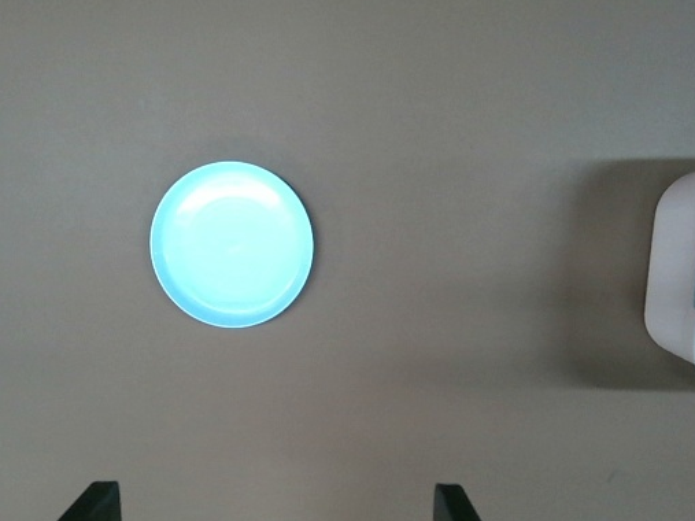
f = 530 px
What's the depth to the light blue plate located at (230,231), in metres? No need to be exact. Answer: around 0.60 m
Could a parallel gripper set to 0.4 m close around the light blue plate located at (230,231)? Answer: yes
